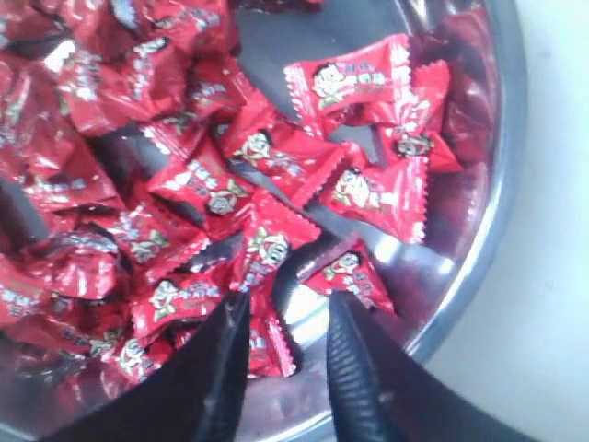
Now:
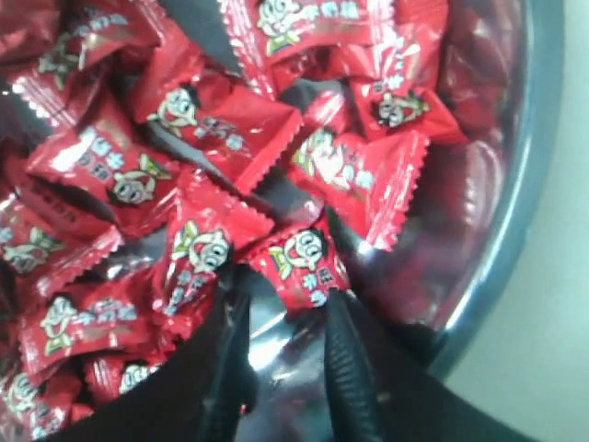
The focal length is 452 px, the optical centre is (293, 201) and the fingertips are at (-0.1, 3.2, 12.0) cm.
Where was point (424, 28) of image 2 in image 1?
[432, 90]
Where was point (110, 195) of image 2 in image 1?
[206, 207]
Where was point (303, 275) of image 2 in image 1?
[343, 277]
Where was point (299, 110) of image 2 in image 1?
[340, 147]
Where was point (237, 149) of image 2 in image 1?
[295, 175]
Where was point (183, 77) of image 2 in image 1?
[261, 125]
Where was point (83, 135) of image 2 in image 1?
[190, 166]
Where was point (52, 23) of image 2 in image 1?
[181, 92]
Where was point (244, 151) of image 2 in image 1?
[300, 176]
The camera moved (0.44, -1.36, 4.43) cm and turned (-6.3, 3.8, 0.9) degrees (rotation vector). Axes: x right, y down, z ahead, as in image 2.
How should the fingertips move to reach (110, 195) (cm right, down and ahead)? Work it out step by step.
Match in image 1: (206, 207)
Lens distortion: small
Without the rotation = (206, 207) rotated by (6.3, -3.8, -0.9) degrees = (174, 158)
Disparity in x = 174 - 110 = 64 px
Pixels from centre = 174 - 293 = -119 px
Depth = (focal length * move right - pixels from centre * move ahead) / disparity = (452 * 0.44 - (-119) * 4.43) / 64 = (198.88 - (-527.17)) / 64 = 726.05 / 64 = 11.3 cm
Right of the camera = (x - centre x) * depth / focal length = (110 - 293) * 11.3 / 452 = -4.6 cm
Down from the camera = (y - centre y) * depth / focal length = (195 - 201) * 11.3 / 452 = -0.2 cm
Offset = (right, down, depth) - fingertips = (-4.6, -0.2, 11.3) - (-0.1, 3.2, 12.0) = (-4.5, -3.4, -0.7) cm
Would the fingertips close on that exact spot? no
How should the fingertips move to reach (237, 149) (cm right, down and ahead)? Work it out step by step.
Match in image 1: (295, 175)
Lens distortion: small
Without the rotation = (295, 175) rotated by (6.3, -3.8, -0.9) degrees = (264, 125)
Disparity in x = 264 - 237 = 27 px
Pixels from centre = 264 - 293 = -29 px
Depth = (focal length * move right - pixels from centre * move ahead) / disparity = (452 * 0.44 - (-29) * 4.43) / 27 = (198.88 - (-128.47)) / 27 = 327.35 / 27 = 12.1 cm
Right of the camera = (x - centre x) * depth / focal length = (237 - 293) * 12.1 / 452 = -1.5 cm
Down from the camera = (y - centre y) * depth / focal length = (149 - 201) * 12.1 / 452 = -1.4 cm
Offset = (right, down, depth) - fingertips = (-1.5, -1.4, 12.1) - (-0.1, 3.2, 12.0) = (-1.4, -4.6, 0.1) cm
Would the fingertips close on that exact spot? no
